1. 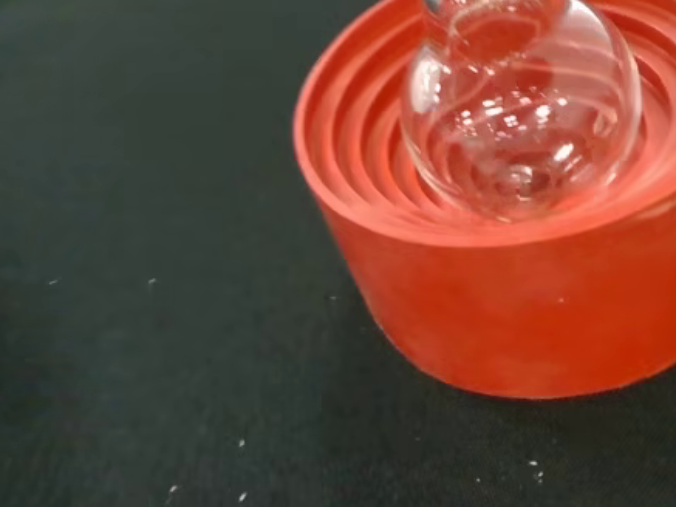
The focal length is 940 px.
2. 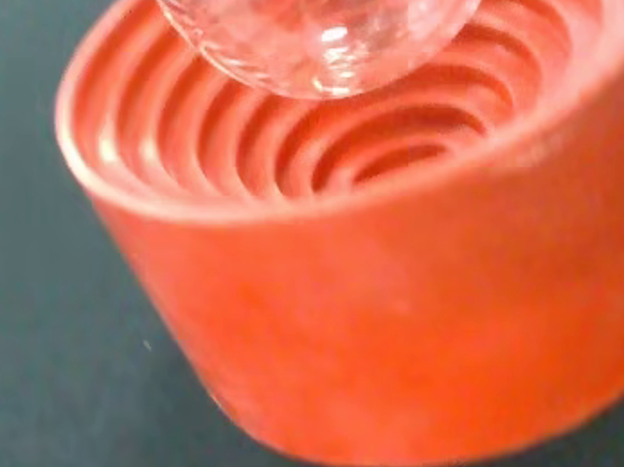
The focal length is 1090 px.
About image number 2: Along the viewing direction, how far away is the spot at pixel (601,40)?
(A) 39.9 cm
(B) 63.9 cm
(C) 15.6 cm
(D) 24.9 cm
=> C
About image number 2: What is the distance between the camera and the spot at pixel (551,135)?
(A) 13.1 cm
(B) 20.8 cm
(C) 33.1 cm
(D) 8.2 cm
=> A
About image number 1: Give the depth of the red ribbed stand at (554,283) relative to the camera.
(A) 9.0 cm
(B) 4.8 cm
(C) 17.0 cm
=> C
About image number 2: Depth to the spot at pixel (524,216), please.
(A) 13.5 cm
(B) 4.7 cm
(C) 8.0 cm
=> A
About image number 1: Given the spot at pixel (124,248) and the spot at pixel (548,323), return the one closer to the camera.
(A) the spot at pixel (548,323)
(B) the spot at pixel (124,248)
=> A
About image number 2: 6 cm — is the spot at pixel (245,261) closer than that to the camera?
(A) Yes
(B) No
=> B
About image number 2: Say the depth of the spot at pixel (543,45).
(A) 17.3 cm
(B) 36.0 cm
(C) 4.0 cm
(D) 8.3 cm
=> A
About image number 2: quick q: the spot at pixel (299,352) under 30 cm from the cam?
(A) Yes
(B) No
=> A
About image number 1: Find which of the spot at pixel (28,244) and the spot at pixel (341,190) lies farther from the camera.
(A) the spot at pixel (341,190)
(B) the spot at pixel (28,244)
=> B
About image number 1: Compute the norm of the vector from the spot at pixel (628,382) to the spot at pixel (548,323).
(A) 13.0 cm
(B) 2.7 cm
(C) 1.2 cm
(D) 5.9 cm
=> B
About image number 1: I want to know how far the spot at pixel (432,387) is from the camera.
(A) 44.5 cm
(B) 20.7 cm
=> B
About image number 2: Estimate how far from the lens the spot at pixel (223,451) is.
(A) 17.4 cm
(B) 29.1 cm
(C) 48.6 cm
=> A
